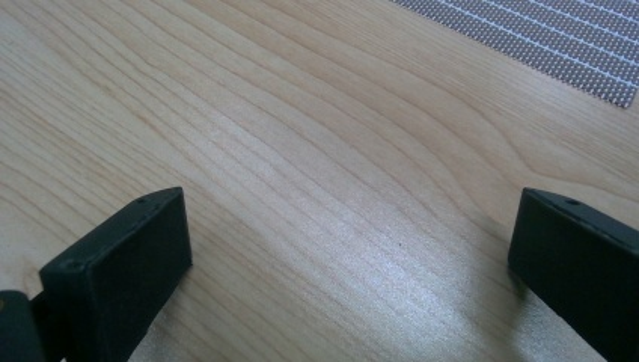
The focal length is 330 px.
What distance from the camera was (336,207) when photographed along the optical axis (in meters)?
0.103

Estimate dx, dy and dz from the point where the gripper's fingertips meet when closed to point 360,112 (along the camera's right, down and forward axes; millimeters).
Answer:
(7, -31, 7)

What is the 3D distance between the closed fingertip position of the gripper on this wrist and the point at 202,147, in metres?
0.052

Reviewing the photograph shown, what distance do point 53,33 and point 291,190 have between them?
12.8 centimetres

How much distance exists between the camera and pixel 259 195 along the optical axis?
10.5 cm

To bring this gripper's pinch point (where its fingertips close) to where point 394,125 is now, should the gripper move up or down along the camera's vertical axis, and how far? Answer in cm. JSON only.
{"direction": "up", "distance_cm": 2.6}

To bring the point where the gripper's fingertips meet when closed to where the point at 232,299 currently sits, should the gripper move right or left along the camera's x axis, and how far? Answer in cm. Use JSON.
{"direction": "left", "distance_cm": 3.3}

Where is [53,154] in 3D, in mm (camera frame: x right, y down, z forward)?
(-91, -9, 112)

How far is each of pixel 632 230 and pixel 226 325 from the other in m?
0.093

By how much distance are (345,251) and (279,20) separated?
0.341 feet

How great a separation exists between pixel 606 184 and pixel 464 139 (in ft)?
0.153

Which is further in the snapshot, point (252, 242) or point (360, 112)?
point (360, 112)

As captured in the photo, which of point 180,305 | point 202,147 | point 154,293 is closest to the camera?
point 154,293

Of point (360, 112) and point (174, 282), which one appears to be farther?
point (360, 112)

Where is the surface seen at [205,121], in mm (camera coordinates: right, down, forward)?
(-41, -21, 118)

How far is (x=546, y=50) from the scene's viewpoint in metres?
0.133

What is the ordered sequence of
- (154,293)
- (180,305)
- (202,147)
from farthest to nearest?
(202,147) → (180,305) → (154,293)

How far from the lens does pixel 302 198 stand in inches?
4.12

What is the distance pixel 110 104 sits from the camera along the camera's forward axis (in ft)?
0.399

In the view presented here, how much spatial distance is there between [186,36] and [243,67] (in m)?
0.031

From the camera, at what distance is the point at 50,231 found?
100mm

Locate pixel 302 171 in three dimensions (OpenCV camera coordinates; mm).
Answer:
(-6, -3, 109)

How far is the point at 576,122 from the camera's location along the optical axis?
0.385 feet

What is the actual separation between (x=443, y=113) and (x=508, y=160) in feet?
0.089

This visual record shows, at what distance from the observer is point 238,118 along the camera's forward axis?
0.119 meters

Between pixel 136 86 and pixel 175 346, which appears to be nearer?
pixel 175 346

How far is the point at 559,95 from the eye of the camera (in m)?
0.123
